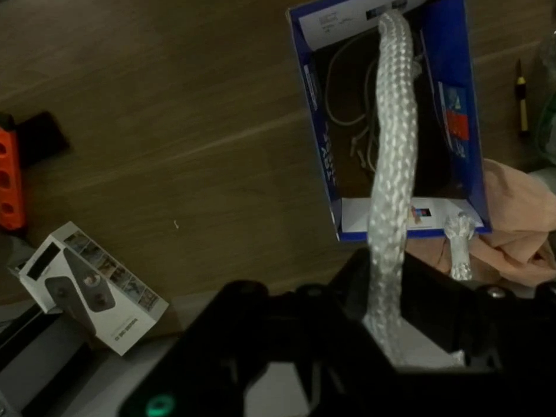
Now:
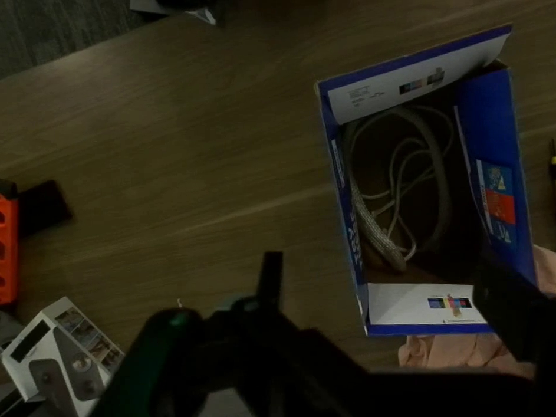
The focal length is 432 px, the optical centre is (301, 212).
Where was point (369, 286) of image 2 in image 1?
[343, 200]
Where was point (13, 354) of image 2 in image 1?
[29, 273]
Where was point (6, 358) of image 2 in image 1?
[23, 277]
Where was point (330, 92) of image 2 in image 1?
[301, 19]
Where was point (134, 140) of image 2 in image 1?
[122, 69]
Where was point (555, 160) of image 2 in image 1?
[521, 80]
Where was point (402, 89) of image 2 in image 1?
[369, 14]
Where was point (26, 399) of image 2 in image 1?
[45, 311]
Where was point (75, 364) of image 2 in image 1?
[86, 280]
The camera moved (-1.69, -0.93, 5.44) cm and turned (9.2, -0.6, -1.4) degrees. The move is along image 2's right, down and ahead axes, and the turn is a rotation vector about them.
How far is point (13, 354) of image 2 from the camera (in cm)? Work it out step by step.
Same point in image 1: (29, 273)
Lens distortion: small
Without the rotation = (29, 273) rotated by (-9.2, 0.6, 1.4) degrees = (24, 338)
Disparity in y = 338 - 354 = -16 px
Pixels from centre = 338 - 212 = 126 px
Depth = (focal length * move down - pixels from centre * move ahead) / disparity = (432 * (-0.93) - 126 * 5.44) / (-16) = (-401.76 - 685.44) / (-16) = -1087.2 / (-16) = 68.0 cm
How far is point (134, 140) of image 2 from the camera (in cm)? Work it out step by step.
Same point in image 1: (122, 69)
Lens distortion: small
Without the rotation = (122, 69) rotated by (-9.2, 0.6, 1.4) degrees = (137, 139)
Disparity in x = 137 - 134 = 3 px, too small to triangulate
Estimated depth ~ 64.3 cm
